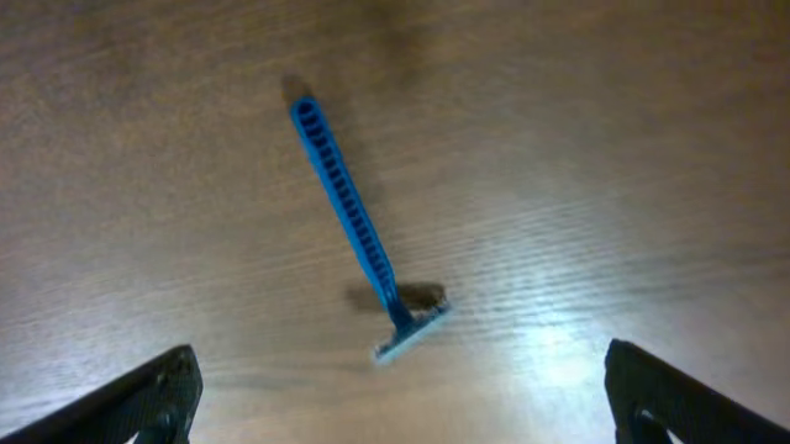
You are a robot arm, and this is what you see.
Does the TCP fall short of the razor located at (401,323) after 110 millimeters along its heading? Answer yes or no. no
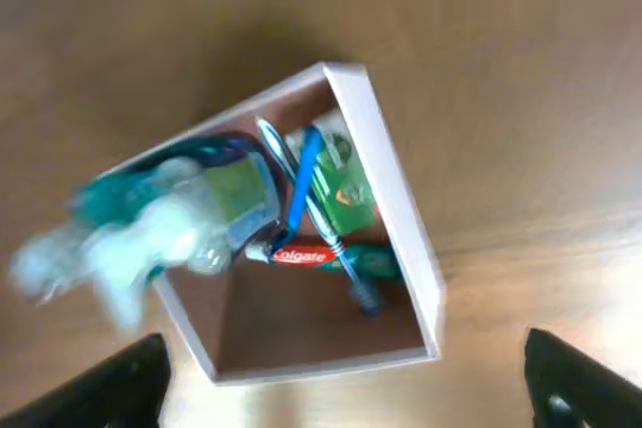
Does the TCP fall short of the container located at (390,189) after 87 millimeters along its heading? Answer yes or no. yes
